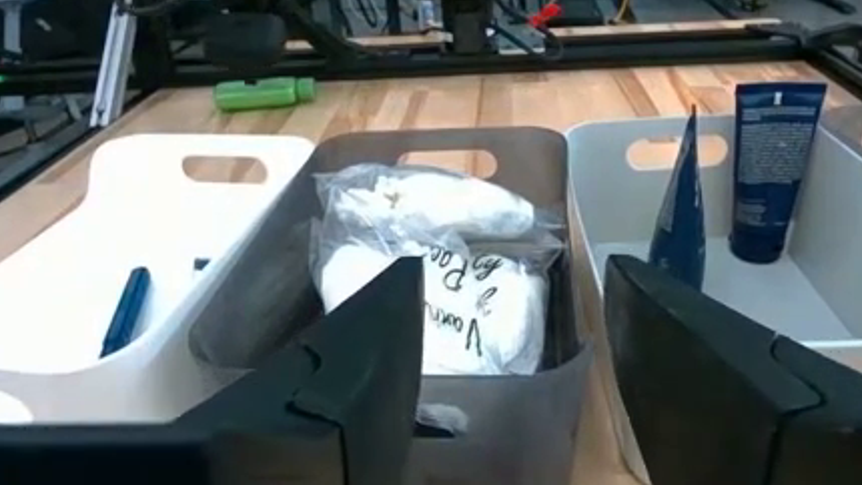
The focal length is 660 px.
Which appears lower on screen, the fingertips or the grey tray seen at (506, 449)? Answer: The grey tray seen at (506, 449).
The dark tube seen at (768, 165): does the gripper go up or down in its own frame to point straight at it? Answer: Down.
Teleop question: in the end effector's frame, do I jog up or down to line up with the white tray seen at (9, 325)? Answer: Down.
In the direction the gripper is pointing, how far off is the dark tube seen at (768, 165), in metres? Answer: Approximately 0.233 metres.
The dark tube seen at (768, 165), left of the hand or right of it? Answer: Right.
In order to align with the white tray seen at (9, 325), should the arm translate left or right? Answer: Left.
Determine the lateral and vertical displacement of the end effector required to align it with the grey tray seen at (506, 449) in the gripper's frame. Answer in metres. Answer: Right: 0.002 metres, down: 0.098 metres.
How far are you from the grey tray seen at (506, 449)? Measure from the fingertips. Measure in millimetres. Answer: Approximately 120 millimetres.
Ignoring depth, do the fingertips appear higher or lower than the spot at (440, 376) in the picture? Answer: Higher.
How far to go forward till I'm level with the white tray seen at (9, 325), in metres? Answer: Approximately 0.176 metres.
